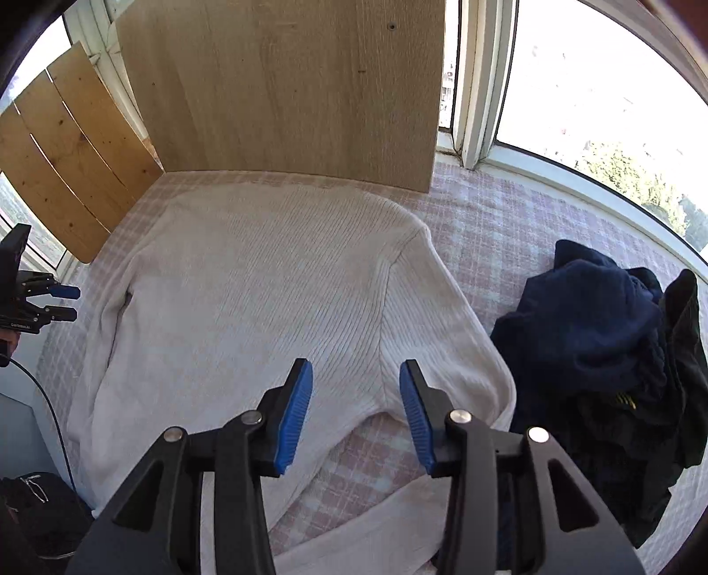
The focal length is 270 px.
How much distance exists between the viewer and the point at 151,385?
24.5cm

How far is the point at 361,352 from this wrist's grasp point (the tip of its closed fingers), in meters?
0.120

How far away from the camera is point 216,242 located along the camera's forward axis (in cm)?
31.8

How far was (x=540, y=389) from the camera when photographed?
16.6 centimetres

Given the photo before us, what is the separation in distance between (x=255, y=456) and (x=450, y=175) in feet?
1.182

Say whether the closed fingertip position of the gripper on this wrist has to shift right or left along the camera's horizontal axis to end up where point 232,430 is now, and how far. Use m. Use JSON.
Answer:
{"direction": "left", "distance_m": 0.038}

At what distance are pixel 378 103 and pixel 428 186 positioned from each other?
0.381 feet

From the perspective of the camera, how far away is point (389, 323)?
9.90 inches

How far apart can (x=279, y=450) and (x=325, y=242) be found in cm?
24.6

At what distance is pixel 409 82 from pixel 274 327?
0.277m

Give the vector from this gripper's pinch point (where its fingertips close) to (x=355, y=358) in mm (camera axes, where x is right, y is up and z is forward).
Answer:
(1, -24, 117)

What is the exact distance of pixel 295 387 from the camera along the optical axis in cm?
9.5

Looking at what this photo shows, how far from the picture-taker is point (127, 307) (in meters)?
0.301

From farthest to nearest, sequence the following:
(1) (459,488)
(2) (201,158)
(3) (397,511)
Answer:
(2) (201,158), (3) (397,511), (1) (459,488)

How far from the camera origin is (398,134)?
24.6 centimetres

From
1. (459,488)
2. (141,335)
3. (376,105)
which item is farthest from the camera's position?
(141,335)

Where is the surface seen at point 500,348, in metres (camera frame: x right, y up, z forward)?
(0.125, -0.047, 0.205)

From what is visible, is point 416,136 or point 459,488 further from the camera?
point 416,136

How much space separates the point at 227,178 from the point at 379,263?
28.8cm

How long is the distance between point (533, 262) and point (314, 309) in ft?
0.814

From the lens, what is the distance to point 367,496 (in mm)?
187

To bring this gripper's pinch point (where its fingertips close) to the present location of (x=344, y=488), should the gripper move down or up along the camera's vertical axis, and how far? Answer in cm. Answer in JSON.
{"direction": "down", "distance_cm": 13.4}

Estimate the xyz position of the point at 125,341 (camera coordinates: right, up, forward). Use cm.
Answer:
(-32.3, -6.8, 27.5)

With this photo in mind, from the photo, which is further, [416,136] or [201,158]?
[201,158]

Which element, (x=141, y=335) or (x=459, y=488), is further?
(x=141, y=335)

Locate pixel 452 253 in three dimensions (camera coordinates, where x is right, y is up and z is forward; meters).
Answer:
(0.103, 0.042, 0.271)

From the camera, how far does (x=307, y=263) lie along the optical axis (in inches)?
11.26
